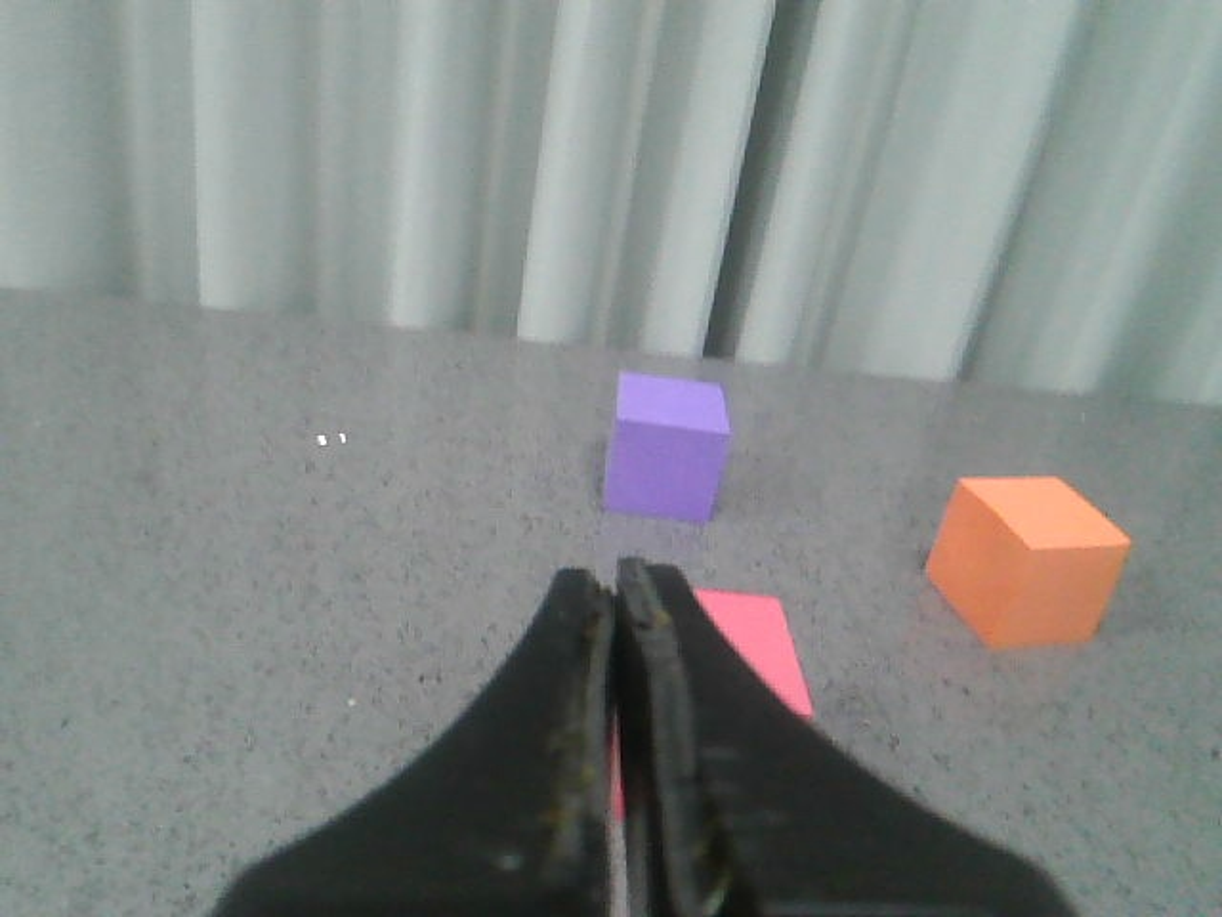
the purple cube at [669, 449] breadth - 6.2 centimeters.
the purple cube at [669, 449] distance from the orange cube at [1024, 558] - 17.8 centimeters.
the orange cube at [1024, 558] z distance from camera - 43.4 centimeters.
